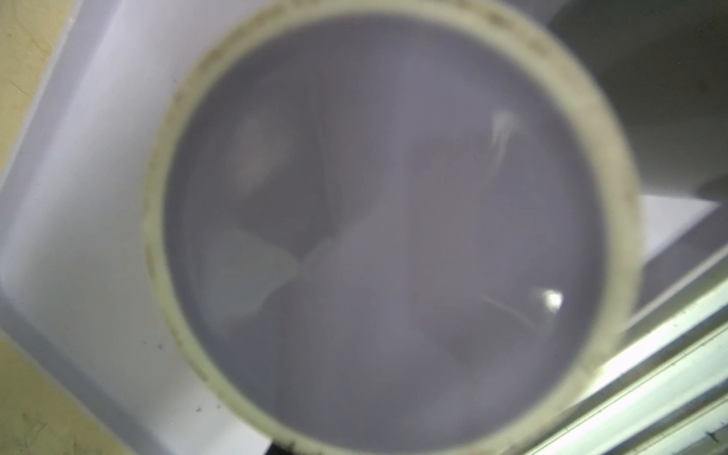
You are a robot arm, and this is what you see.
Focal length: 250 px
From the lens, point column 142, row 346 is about 15.8cm away.
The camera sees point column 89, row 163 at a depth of 14.1cm.
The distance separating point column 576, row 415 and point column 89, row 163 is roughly 29.2cm.
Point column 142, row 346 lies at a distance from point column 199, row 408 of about 5.1cm.
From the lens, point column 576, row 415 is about 13.4cm away.
